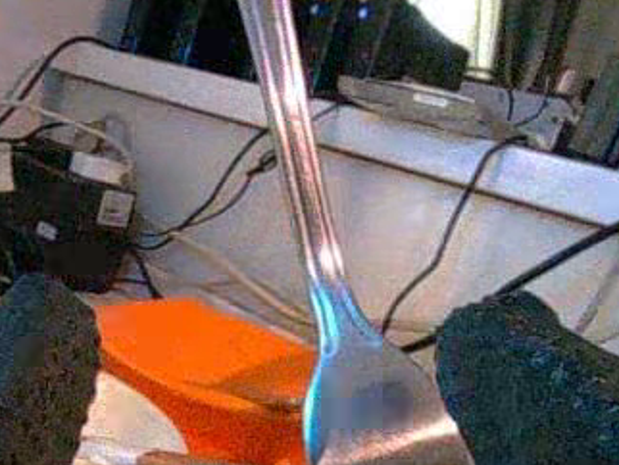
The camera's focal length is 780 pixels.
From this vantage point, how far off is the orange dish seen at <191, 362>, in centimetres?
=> 51.8 centimetres
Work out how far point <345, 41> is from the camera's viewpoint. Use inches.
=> 28.5 inches
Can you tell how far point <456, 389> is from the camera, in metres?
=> 0.104 metres
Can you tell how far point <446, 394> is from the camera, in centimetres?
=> 10.7 centimetres
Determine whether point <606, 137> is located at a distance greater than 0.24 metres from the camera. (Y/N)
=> Y
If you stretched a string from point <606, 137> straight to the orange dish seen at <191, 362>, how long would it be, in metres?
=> 0.343 metres
